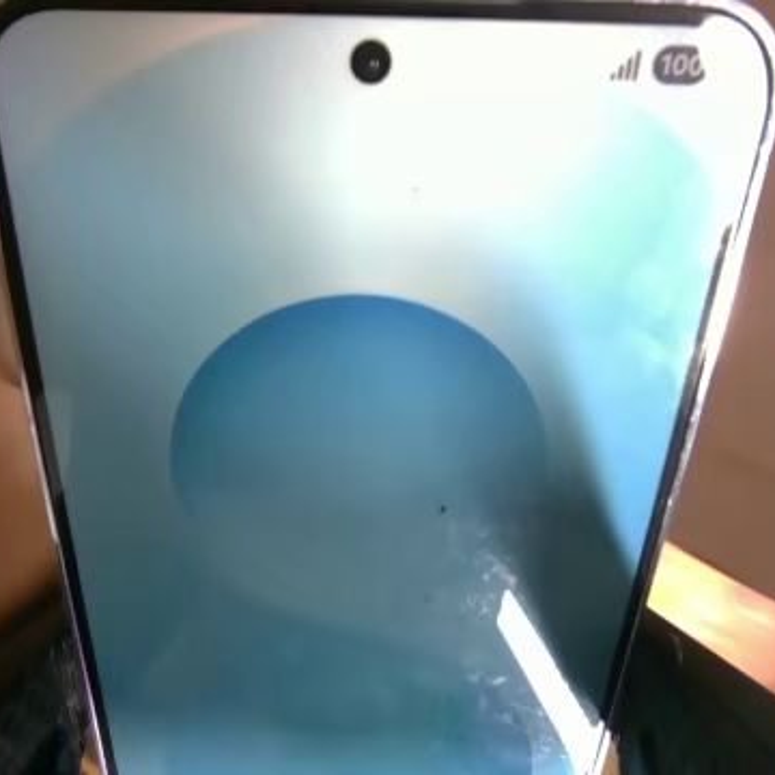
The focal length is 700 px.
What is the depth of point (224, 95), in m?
0.065
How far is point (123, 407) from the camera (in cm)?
7.7
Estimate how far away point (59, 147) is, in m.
0.067
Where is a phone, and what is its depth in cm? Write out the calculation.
Pixel: (371, 214)
Opposite edges: (24, 387), (702, 387)
Span in pixels = 702 - 24 = 678 px
Real span ≈ 7.4 cm
Distance = focal length · real span / span in pixels = 700 · 7.4 / 678 = 7.6 cm
